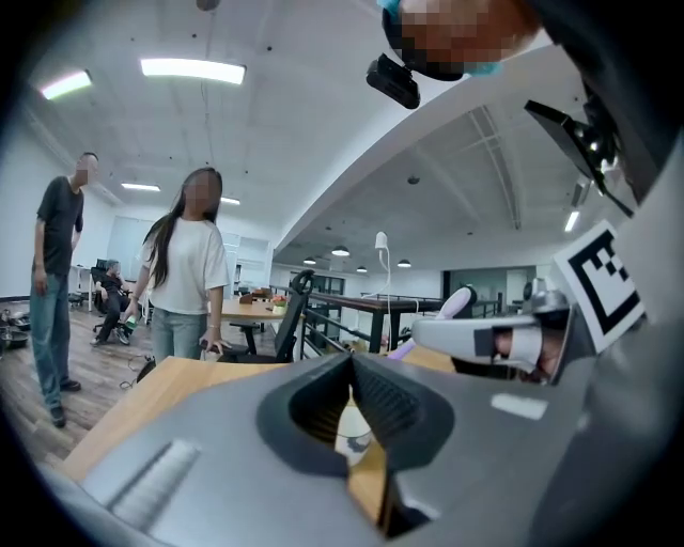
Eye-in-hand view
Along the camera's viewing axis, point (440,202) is 342.7cm out.
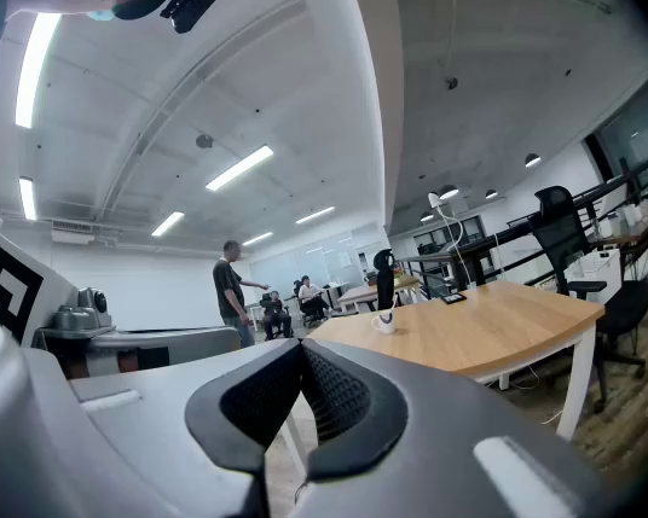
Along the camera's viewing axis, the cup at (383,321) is 77.8cm out.
